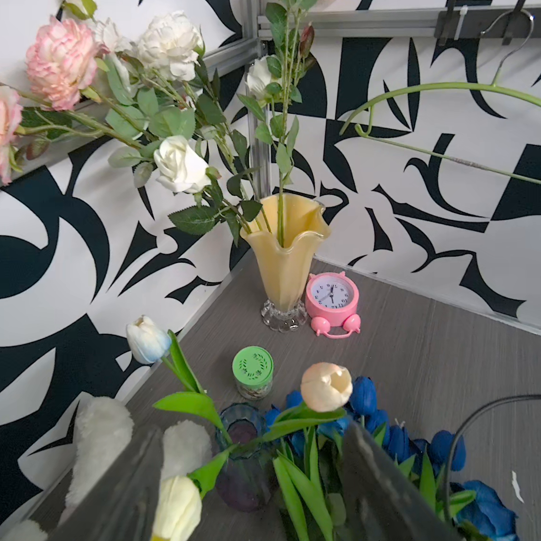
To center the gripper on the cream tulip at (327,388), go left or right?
Right.

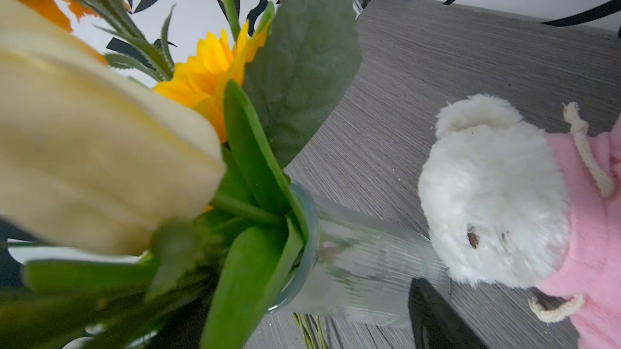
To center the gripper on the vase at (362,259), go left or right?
Right.

